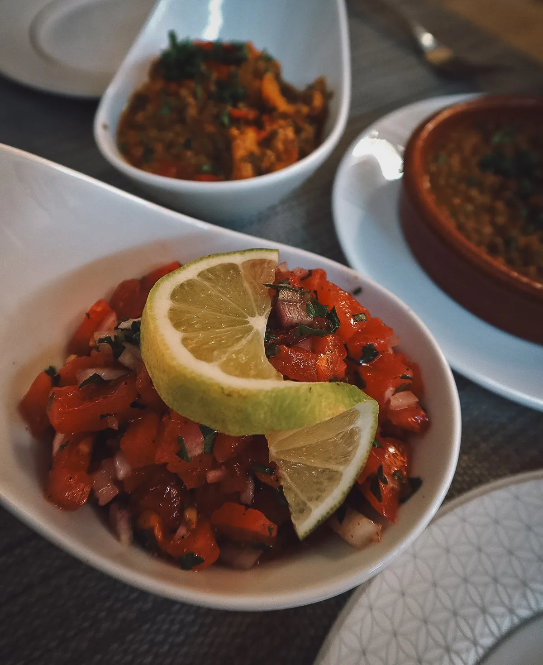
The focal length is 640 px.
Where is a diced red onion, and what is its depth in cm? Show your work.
Pixel: (356, 528)
Edges: (330, 519), (380, 537)
Size in the image = √((380 − 330)² + (537 − 519)²) = 53 px
Physical size ≈ 1.5 cm
Distance = focal length × physical size / size in the image = 640 × 1.5 / 53 = 18.1 cm
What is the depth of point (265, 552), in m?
0.179
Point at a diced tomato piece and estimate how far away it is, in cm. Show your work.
Pixel: (89, 405)
Edges: (48, 416), (135, 391)
Size in the image = √((135 − 48)² + (416 − 391)²) = 91 px
Physical size ≈ 2.6 cm
Distance = focal length × physical size / size in the image = 640 × 2.6 / 91 = 18.3 cm
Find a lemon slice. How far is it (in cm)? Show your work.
Pixel: (228, 349)
Edges: (164, 277), (296, 427)
Size in the image = √((296 − 164)² + (427 − 277)²) = 200 px
Physical size ≈ 5.3 cm
Distance = focal length × physical size / size in the image = 640 × 5.3 / 200 = 17.0 cm
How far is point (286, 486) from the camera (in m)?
0.175
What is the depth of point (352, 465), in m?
0.172
